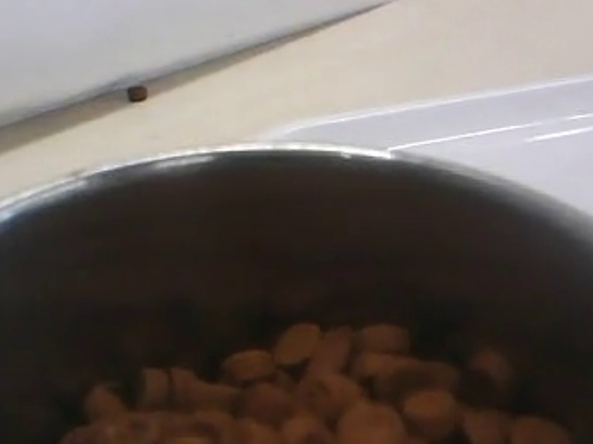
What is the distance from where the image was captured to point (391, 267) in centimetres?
12.2

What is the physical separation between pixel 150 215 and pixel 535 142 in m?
0.21

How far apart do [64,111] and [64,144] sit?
0.03m

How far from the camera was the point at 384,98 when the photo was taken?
1.115 ft

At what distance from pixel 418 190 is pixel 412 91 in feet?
0.77

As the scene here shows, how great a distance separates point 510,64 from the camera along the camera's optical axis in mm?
370

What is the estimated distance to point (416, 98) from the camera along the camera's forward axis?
1.114ft

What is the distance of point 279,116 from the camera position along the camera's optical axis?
325mm

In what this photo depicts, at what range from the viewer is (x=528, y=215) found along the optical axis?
11.2 cm

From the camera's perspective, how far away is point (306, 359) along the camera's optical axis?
4.48 inches

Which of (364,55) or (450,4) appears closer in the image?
(364,55)

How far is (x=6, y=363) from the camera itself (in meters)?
0.11

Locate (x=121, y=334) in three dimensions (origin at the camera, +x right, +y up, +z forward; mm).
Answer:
(-25, -16, 123)

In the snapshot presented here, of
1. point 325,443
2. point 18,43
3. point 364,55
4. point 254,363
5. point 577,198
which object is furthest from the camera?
point 364,55

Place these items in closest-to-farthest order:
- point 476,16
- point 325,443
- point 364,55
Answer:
point 325,443 → point 364,55 → point 476,16

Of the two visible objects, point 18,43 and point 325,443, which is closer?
point 325,443

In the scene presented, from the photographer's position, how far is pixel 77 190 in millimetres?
114

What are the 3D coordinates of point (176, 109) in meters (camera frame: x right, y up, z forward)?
(-0.046, 0.043, 0.333)

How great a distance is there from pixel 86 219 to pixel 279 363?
0.03 metres

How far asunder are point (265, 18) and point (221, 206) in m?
0.28

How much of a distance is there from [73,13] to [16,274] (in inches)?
8.86

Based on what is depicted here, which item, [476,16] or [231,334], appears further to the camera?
[476,16]

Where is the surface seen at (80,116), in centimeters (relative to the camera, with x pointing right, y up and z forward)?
(-8.1, 3.9, 32.6)
